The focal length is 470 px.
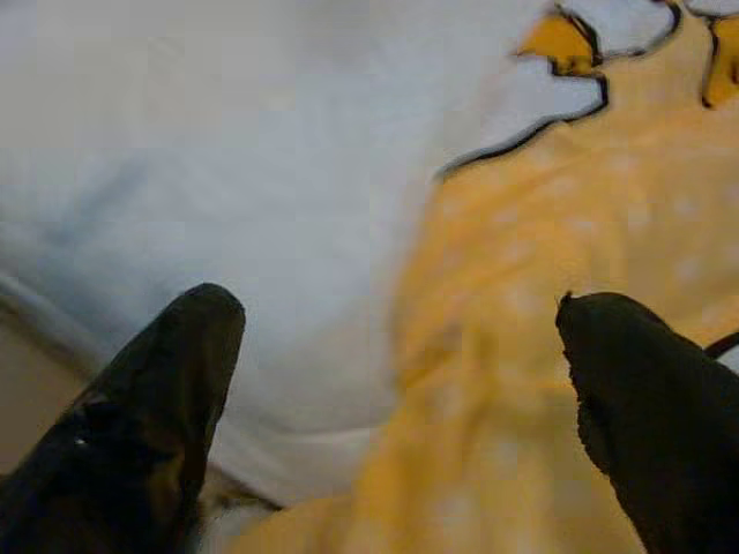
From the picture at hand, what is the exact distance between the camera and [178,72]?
13.72 inches

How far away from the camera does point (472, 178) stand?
0.223 meters

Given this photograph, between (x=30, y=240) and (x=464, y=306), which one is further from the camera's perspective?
(x=30, y=240)

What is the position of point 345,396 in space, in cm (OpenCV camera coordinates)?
(-1.4, 6.4, 23.9)

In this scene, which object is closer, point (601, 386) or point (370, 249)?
point (601, 386)

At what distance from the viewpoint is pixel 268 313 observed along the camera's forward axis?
0.252 m

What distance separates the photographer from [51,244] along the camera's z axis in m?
0.307

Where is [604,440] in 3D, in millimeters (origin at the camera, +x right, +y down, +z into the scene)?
(42, 30, 84)

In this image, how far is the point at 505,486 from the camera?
0.469 feet

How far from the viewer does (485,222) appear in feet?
0.674

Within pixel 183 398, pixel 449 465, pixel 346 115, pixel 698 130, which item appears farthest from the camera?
pixel 346 115

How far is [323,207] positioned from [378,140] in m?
0.062

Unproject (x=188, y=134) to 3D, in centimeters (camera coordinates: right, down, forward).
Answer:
(-12.4, -9.3, 31.1)

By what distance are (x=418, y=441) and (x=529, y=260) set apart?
3.21 inches

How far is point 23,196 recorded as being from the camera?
0.317m

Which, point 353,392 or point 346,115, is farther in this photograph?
point 346,115

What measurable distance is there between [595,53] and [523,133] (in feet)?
0.331

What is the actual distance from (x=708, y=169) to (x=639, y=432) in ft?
0.644

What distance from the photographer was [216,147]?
0.303m

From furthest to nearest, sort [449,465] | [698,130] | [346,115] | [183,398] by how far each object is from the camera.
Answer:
[346,115] → [698,130] → [449,465] → [183,398]

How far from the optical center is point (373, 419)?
23.4cm

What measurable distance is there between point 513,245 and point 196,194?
0.196 m

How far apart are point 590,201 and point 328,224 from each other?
0.446ft
